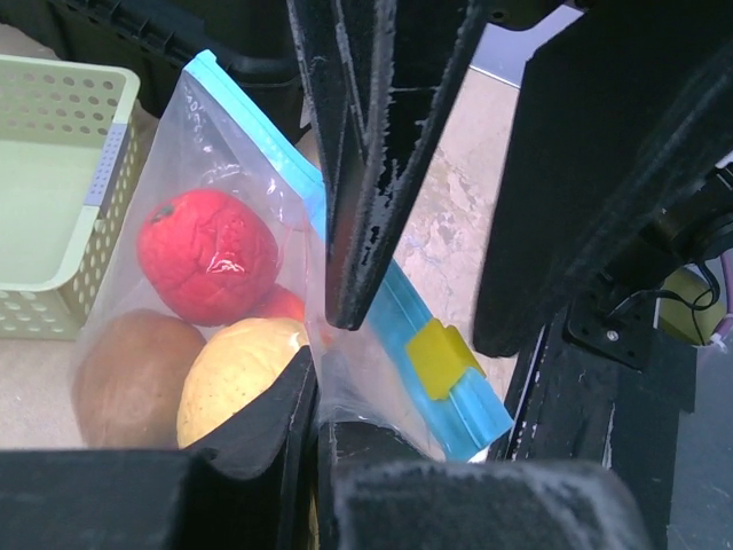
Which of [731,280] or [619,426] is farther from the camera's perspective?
[731,280]

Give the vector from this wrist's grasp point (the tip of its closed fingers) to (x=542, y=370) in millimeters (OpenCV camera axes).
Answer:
(153, 51, 250)

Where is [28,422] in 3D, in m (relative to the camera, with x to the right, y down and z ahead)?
(-0.217, 0.094, 0.304)

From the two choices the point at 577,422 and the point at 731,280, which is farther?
the point at 731,280

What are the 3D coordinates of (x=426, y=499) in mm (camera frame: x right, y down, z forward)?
(4, 14, 31)

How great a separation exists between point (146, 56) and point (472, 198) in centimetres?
31.9

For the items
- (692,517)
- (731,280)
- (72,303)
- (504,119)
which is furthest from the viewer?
(504,119)

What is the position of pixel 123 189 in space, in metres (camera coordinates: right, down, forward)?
(-0.193, -0.067, 0.382)

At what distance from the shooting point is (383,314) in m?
0.109

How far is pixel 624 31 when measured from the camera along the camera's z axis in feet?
0.290

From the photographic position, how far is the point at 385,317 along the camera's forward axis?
108 millimetres

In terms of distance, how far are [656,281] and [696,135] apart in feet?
1.302

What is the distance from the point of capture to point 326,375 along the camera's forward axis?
4.42 inches

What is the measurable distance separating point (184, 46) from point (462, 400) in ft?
1.208

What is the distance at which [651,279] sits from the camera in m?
0.422

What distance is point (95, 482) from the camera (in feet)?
0.102

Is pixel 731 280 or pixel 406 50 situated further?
pixel 731 280

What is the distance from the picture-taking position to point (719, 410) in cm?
40.2

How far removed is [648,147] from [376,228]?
1.80 inches

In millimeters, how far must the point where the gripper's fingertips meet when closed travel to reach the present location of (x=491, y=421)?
70

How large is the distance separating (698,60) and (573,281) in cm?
4.1

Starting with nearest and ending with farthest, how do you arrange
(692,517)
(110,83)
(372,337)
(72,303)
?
(372,337) → (72,303) → (692,517) → (110,83)

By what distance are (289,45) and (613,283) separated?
0.335 m

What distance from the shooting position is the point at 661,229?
0.377 meters

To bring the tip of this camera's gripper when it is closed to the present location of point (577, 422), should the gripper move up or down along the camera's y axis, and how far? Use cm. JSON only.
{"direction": "down", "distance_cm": 8.6}

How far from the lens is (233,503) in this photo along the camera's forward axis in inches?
1.68

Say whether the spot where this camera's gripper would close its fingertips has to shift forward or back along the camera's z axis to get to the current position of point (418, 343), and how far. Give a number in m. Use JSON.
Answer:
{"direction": "back", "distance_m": 0.047}
